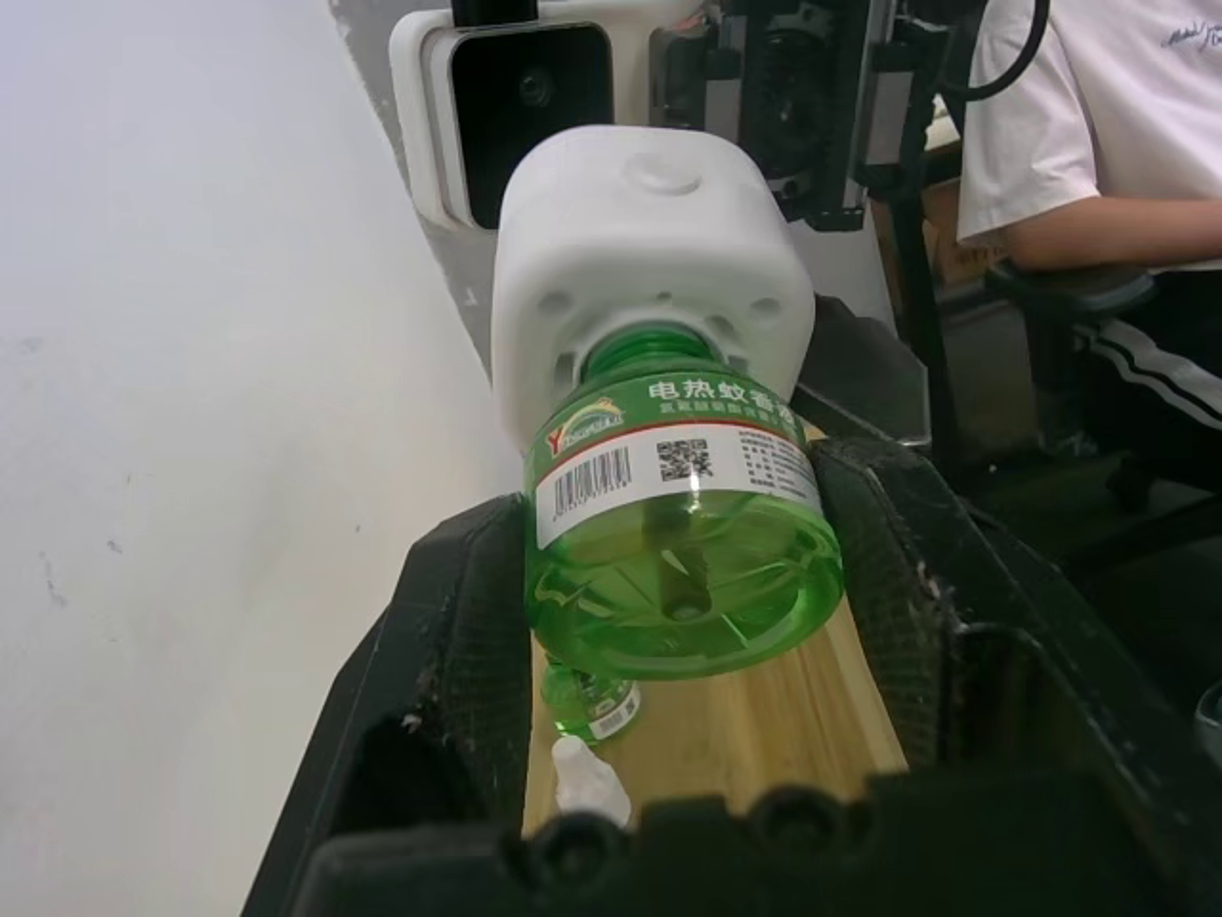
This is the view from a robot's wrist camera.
The green liquid bottle @ (x=690, y=514) is at a depth of 8.9 centimetres.
The overall length of the green liquid bottle @ (x=690, y=514) works out to 5.1 centimetres.
In the real scene, the white shirt @ (x=1114, y=113) and the green liquid bottle @ (x=690, y=514) are separated by 95.3 centimetres, point to point.
Side to side, the width of the green liquid bottle @ (x=690, y=514) is about 3.6 centimetres.
Seen from the camera, the white shirt @ (x=1114, y=113) lies at a depth of 79.3 centimetres.
